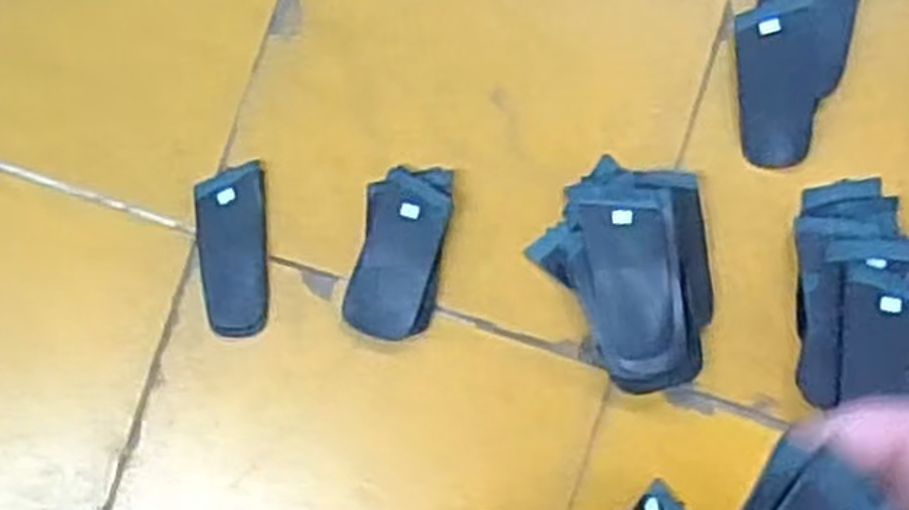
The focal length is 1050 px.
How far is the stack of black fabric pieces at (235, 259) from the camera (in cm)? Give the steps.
Edge pixels: (227, 168), (236, 338)
Actual size ≈ 7.9 cm
Size in the image = sqrt((236 - 227)^2 + (338 - 168)^2) = 170 px
Depth = focal length * actual size / size in the image = 1050 * 7.9 / 170 = 48.8 cm
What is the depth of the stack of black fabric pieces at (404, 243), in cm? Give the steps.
Edge pixels: (412, 169), (381, 339)
Actual size ≈ 7.8 cm
Size in the image = sqrt((412 - 381)^2 + (339 - 169)^2) = 173 px
Depth = focal length * actual size / size in the image = 1050 * 7.8 / 173 = 47.3 cm
